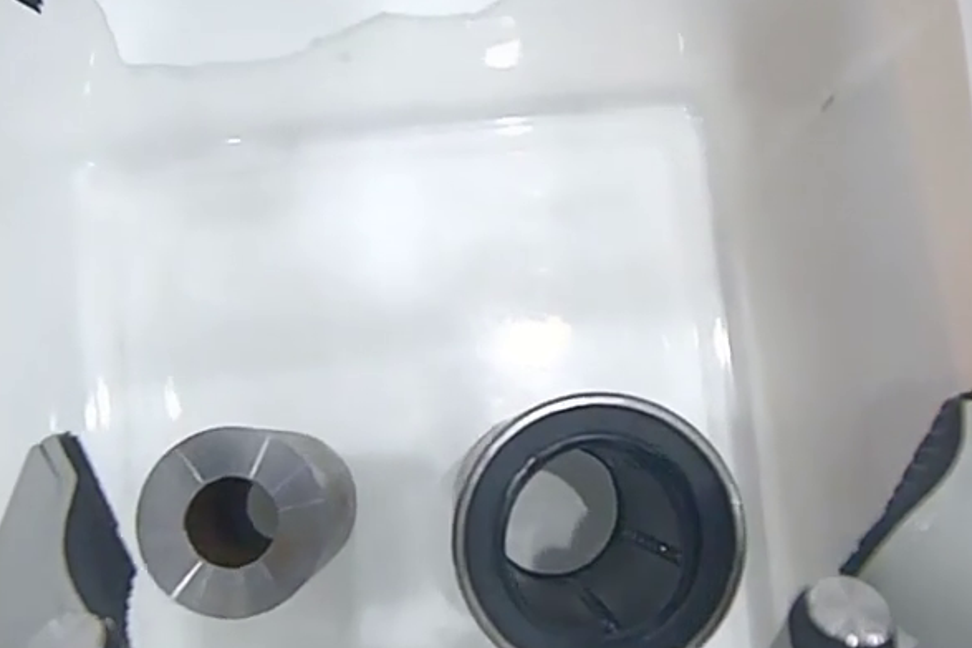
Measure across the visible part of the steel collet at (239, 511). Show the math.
Actual size ≈ 3.6 cm
Edge pixels: (175, 447), (309, 581)
Size in pixels = sqrt((309 - 175)^2 + (581 - 447)^2) = 190 px
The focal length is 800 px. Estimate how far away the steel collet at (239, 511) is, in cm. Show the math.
Distance from the camera = focal length * actual size / size in pixels = 800 * 3.6 / 190 = 15.2 cm
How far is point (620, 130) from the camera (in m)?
0.210
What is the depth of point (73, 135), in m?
0.201
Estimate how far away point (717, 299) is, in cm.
20.9
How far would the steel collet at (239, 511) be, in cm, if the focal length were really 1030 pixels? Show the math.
Distance from the camera = focal length * actual size / size in pixels = 1030 * 3.6 / 190 = 19.5 cm
